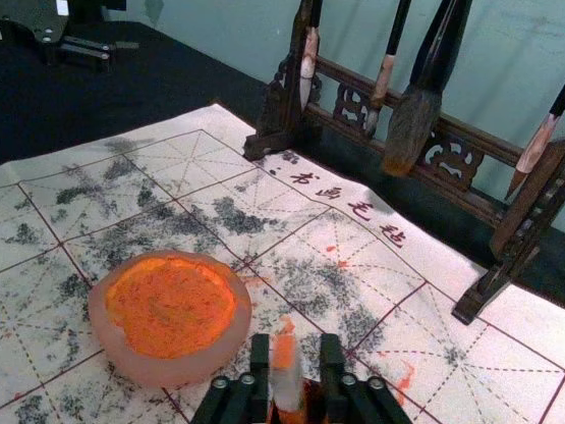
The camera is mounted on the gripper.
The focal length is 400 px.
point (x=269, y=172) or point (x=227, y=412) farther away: point (x=269, y=172)
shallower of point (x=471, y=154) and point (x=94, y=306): point (x=94, y=306)
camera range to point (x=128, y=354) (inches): 9
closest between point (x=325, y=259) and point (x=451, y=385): point (x=451, y=385)
